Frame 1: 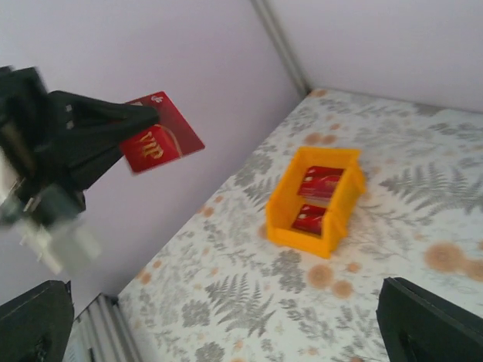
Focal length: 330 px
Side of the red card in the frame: left.
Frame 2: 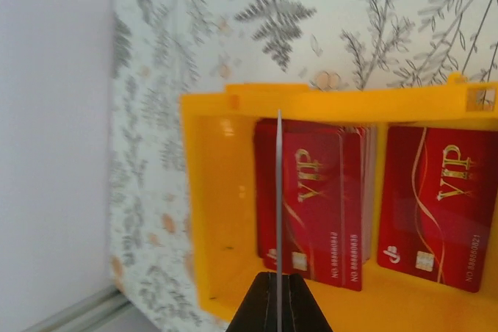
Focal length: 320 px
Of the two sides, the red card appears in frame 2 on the right.
